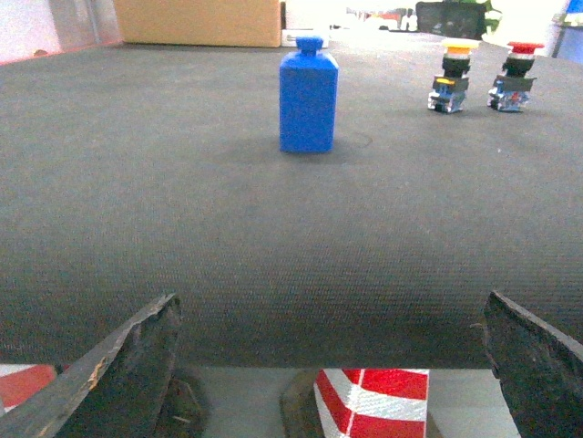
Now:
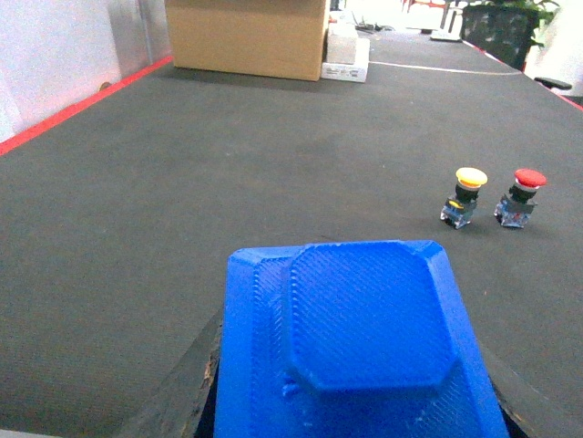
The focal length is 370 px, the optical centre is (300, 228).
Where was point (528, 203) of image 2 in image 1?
[526, 76]
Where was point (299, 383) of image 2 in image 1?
moved
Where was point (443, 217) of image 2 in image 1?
[431, 106]
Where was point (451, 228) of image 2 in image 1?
[443, 114]
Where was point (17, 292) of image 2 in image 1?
out of view
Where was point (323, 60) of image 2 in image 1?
[283, 27]
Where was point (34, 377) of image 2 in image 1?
out of view
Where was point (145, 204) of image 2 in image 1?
[69, 111]
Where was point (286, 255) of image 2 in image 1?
moved
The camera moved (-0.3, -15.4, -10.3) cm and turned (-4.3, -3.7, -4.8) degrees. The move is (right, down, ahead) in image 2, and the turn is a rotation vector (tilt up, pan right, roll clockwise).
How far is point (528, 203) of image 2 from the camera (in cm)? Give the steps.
Match in image 1: (526, 76)
Lens distortion: small
Corrected for the turn = (526, 76) rotated by (4.3, 3.7, 4.8) degrees = (583, 57)
Parallax in y = 57 − 203 = -146 px
Pixels from centre = 57 − 228 = -171 px
Depth = (focal length × move down − pixels from centre × move ahead) ÷ parallax = (370 × (-15.4) − (-171) × (-10.3)) ÷ (-146) = (-5698 − 1761.3) ÷ (-146) = -7459.3 ÷ (-146) = 51.1 cm
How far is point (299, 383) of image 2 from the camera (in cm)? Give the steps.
Match in image 1: it moved, so can't triangulate
Estimated depth ≈ 6.0 cm
